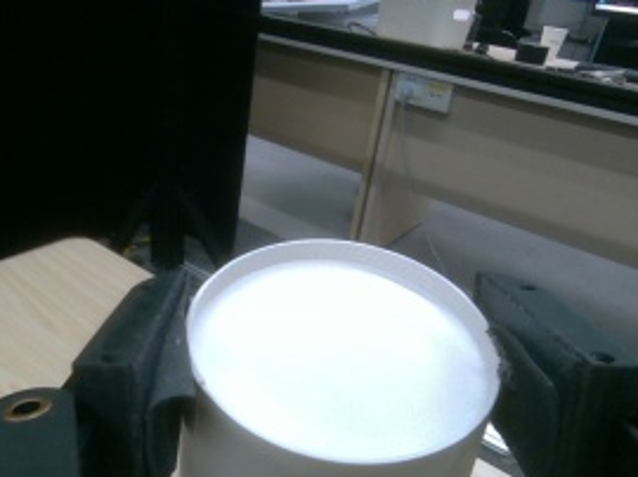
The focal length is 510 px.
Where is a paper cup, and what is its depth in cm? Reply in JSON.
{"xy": [343, 357], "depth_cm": 8.6}
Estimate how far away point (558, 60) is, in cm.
134.8
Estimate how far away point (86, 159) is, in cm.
117.6
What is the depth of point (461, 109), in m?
1.333
